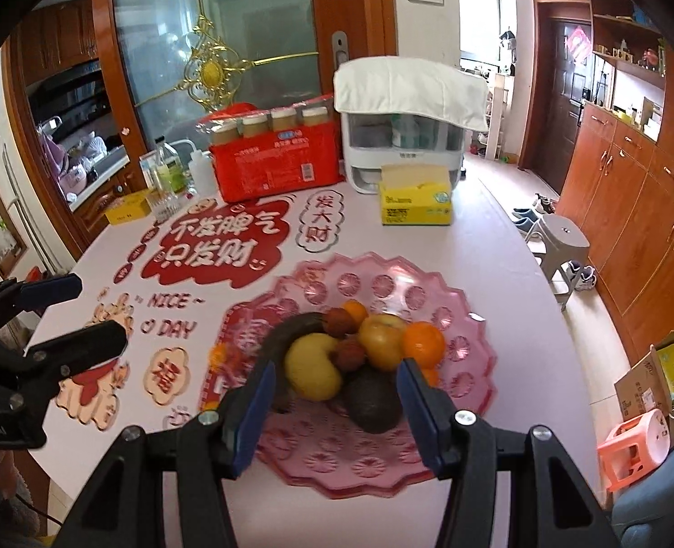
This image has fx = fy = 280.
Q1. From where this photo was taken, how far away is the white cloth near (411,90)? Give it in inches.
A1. ~16.1 inches

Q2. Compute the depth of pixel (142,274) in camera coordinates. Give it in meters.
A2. ~0.474 meters

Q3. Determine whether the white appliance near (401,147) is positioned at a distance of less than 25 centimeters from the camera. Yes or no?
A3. No

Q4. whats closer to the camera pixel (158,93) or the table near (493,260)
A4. The table near (493,260)

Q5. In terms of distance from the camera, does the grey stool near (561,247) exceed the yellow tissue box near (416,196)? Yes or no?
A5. Yes

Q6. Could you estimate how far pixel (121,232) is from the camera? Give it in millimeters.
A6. ~623 millimeters

